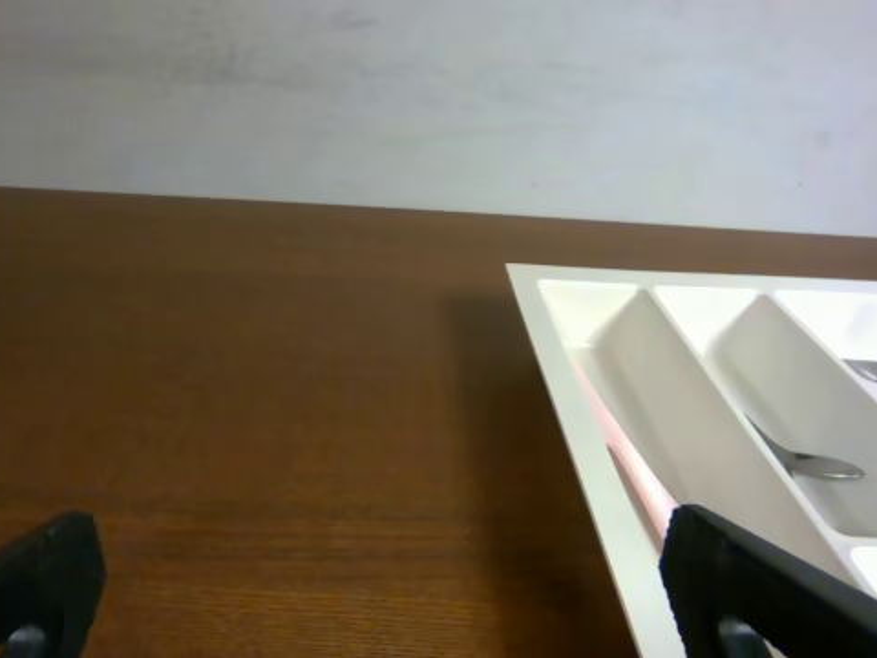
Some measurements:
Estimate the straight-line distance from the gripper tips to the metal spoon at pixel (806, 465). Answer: 32.5 cm
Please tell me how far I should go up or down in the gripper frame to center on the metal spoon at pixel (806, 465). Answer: down by 13.6 cm
